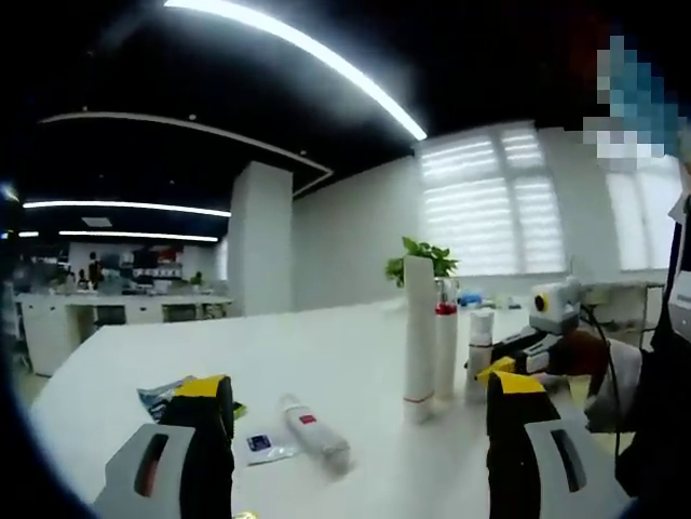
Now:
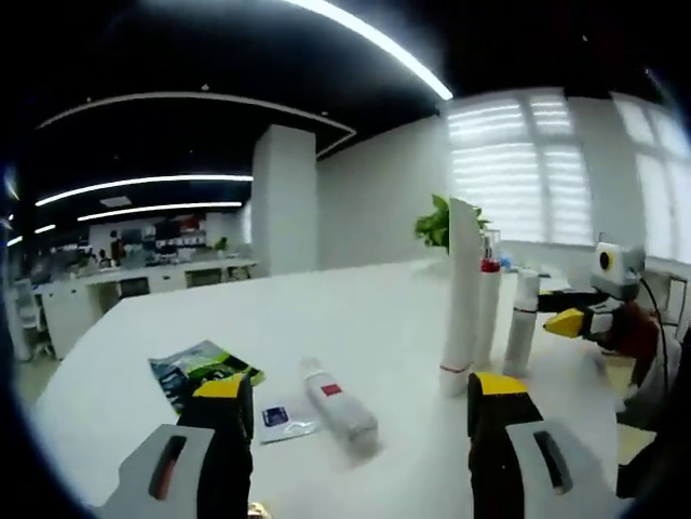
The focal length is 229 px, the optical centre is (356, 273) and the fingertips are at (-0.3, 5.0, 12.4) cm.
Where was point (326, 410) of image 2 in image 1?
[303, 436]
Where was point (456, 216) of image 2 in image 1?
[411, 269]
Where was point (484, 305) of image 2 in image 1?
[441, 343]
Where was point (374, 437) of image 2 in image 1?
[346, 457]
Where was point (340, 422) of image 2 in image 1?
[316, 445]
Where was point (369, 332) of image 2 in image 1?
[341, 370]
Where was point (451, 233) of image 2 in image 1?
[408, 283]
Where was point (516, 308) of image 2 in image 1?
[472, 344]
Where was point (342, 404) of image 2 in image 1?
[317, 430]
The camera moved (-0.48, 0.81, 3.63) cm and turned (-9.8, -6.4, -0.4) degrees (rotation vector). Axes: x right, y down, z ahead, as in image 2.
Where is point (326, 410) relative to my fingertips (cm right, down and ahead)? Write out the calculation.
Match in image 1: (303, 436)
Lens distortion: too large to triangulate
Estimated depth ≈ 16.4 cm
Right of the camera ≈ -2.5 cm
Down from the camera ≈ 11.2 cm
From the fingertips = (right, down, depth) − fingertips = (-2.5, 11.2, 16.4) − (-0.3, 5.0, 12.4) = (-2.2, 6.2, 4.0) cm
Between the fingers? no
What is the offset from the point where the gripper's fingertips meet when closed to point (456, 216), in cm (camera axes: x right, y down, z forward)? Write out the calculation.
Match in image 1: (411, 269)
Lens distortion: too large to triangulate
Estimated depth ≈ 17.3 cm
Right of the camera ≈ 8.3 cm
Down from the camera ≈ -4.7 cm
From the fingertips = (right, down, depth) − fingertips = (8.3, -4.7, 17.3) − (-0.3, 5.0, 12.4) = (8.6, -9.7, 4.9) cm
Between the fingers? no
